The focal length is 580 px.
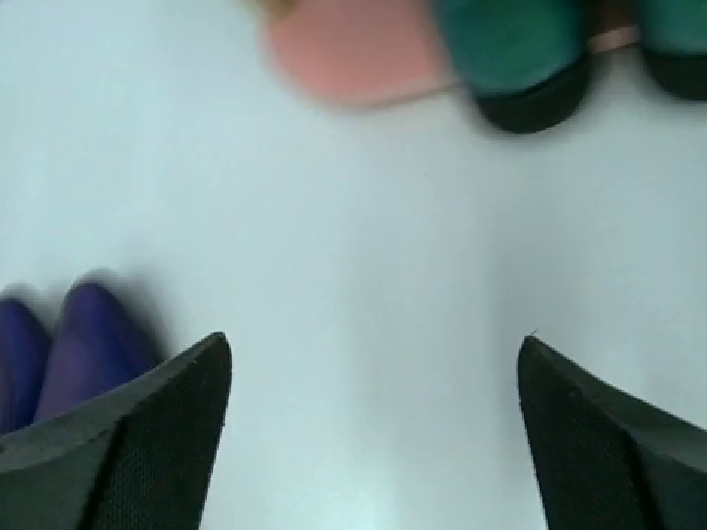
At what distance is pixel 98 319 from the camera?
41.1 centimetres

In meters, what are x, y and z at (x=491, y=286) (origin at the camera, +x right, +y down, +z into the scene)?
(0.077, 0.012, 0.321)

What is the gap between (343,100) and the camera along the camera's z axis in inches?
14.85

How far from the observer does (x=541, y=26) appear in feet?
0.802

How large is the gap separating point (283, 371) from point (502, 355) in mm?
143

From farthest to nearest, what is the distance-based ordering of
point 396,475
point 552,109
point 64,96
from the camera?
point 64,96
point 396,475
point 552,109

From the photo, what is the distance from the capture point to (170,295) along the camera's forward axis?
443 millimetres

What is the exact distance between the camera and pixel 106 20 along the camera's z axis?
580mm

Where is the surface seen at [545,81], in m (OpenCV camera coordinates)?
(0.089, -0.086, 0.268)

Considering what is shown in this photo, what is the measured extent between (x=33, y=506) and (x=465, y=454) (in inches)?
10.77

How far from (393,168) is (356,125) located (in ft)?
0.150

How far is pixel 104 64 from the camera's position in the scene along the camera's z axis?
1.840 ft

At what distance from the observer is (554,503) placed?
10.2cm

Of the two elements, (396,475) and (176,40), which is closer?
(396,475)

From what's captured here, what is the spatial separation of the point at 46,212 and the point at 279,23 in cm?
29.4

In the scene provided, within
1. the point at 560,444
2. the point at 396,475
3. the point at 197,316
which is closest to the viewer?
the point at 560,444

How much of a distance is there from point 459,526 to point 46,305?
1.315ft

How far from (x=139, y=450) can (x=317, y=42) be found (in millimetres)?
350

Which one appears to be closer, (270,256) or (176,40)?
(270,256)

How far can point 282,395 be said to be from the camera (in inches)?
14.71

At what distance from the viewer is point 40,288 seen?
0.528 m

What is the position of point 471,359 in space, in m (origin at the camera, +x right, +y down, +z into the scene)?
(0.065, 0.052, 0.317)

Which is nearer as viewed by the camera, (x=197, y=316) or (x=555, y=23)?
(x=555, y=23)
